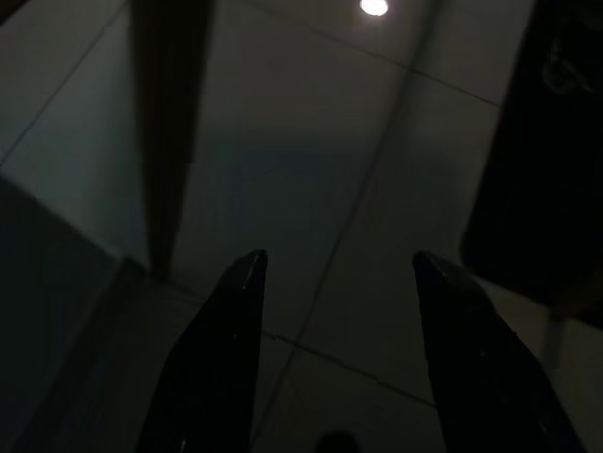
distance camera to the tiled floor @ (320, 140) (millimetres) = 843
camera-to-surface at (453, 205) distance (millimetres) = 824
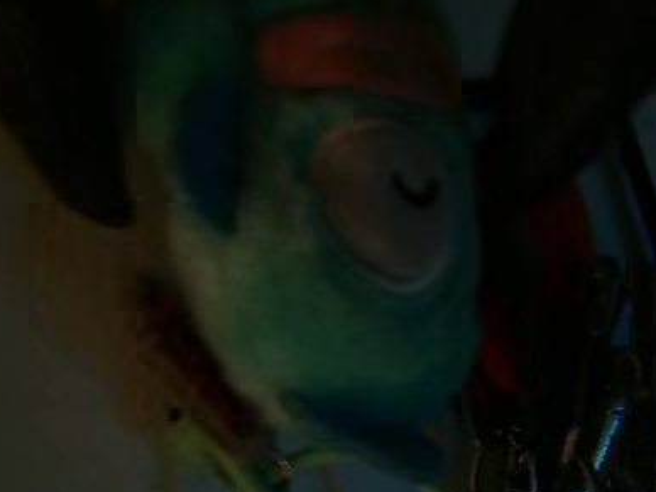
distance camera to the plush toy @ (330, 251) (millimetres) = 73
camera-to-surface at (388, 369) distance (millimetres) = 79
